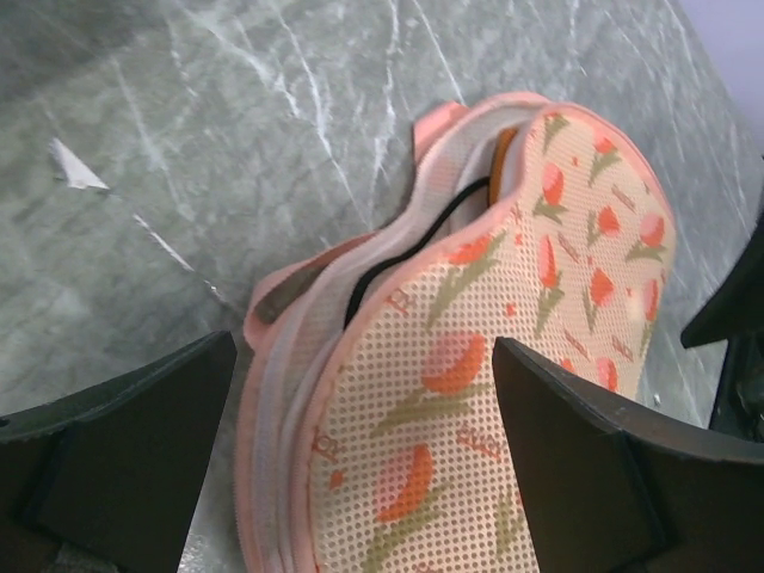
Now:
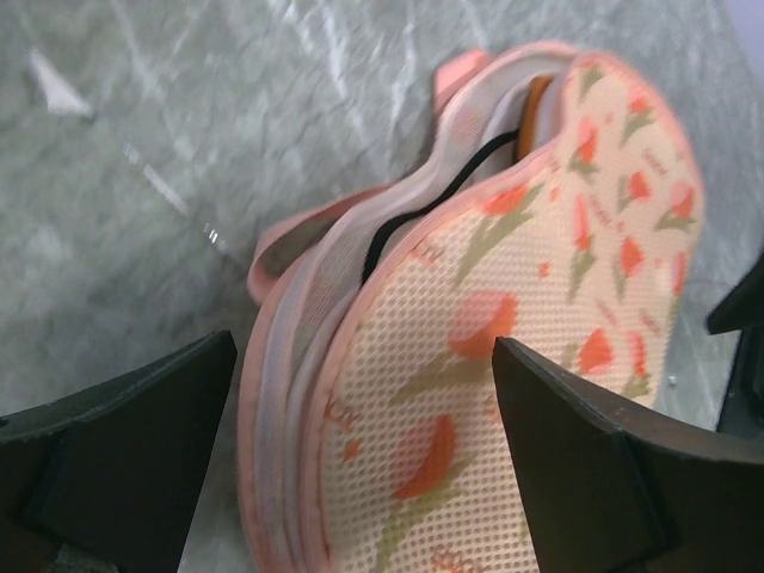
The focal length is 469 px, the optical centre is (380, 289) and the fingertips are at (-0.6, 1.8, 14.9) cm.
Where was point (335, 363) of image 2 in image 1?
[320, 401]
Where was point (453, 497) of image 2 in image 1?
[432, 518]
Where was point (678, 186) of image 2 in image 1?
[648, 217]
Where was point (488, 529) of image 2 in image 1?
[467, 547]
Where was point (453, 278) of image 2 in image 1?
[424, 322]
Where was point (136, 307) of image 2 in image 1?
[146, 355]
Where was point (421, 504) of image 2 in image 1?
[403, 525]
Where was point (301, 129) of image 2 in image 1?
[291, 186]
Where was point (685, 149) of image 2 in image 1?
[654, 182]
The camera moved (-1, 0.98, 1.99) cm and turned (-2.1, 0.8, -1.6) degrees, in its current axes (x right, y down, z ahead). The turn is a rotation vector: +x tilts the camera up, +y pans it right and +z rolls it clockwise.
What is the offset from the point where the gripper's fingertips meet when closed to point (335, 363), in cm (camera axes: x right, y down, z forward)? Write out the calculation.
Match in image 1: (320, 401)
Lens distortion: small
Corrected for the turn = (320, 401) rotated by (2.1, -0.8, 1.6) degrees = (311, 381)
Parallax in x = 311 - 335 = -24 px
Pixels from centre = 311 - 380 = -69 px
Depth = (focal length · move right - pixels from centre · move ahead) / parallax = (469 · (-1) - (-69) · 1.99) / (-24) = (-469 - (-137.31)) / (-24) = -331.69 / (-24) = 13.8 cm
Right of the camera = (x - centre x) · depth / focal length = (335 - 380) · 13.8 / 469 = -1.3 cm
Down from the camera = (y - centre y) · depth / focal length = (363 - 289) · 13.8 / 469 = 2.2 cm
From the fingertips = (right, down, depth) - fingertips = (-1.3, 2.2, 13.8) - (-0.6, 1.8, 14.9) = (-0.7, 0.4, -1.1) cm
Between the fingers? yes
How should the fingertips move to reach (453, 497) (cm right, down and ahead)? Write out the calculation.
Match in image 1: (432, 518)
Lens distortion: small
Corrected for the turn = (432, 518) rotated by (2.1, -0.8, 1.6) degrees = (419, 498)
Parallax in x = 419 - 453 = -34 px
Pixels from centre = 419 - 380 = 39 px
Depth = (focal length · move right - pixels from centre · move ahead) / parallax = (469 · (-1) - 39 · 1.99) / (-34) = (-469 - 77.61) / (-34) = -546.61 / (-34) = 16.1 cm
Right of the camera = (x - centre x) · depth / focal length = (453 - 380) · 16.1 / 469 = 2.5 cm
Down from the camera = (y - centre y) · depth / focal length = (497 - 289) · 16.1 / 469 = 7.1 cm
From the fingertips = (right, down, depth) - fingertips = (2.5, 7.1, 16.1) - (-0.6, 1.8, 14.9) = (3.1, 5.3, 1.2) cm
Between the fingers? no
